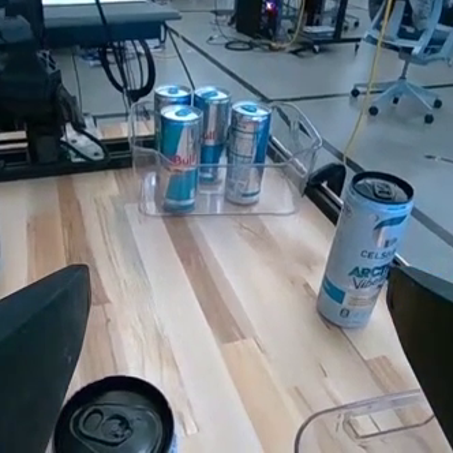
* **lateral move to align with the soda can @ (x=377, y=206) (centimeters; use signs: + is right):** +14
* **the soda can @ (x=377, y=206) camera distance (centimeters):** 38
